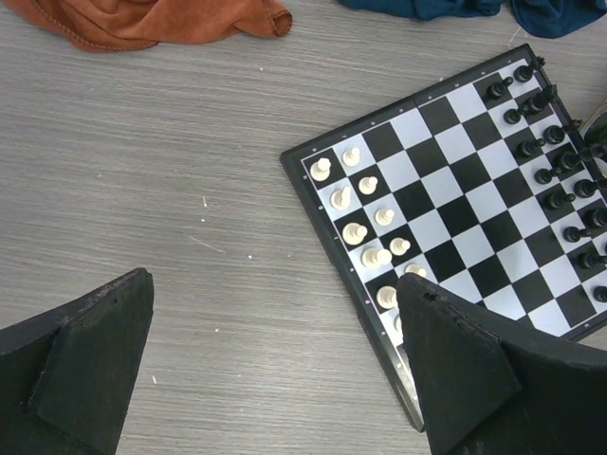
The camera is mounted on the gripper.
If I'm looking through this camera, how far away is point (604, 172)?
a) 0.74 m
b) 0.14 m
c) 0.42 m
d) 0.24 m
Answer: c)
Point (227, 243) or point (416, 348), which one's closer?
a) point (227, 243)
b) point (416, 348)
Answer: b)
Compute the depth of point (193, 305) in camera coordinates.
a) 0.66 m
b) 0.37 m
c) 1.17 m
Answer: b)
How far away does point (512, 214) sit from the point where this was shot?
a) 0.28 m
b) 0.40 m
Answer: b)
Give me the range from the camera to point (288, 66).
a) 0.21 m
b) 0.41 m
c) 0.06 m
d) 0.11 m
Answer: b)
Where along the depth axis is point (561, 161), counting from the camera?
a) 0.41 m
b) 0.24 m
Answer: a)
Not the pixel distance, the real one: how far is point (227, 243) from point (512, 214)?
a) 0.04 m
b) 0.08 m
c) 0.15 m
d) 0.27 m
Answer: d)
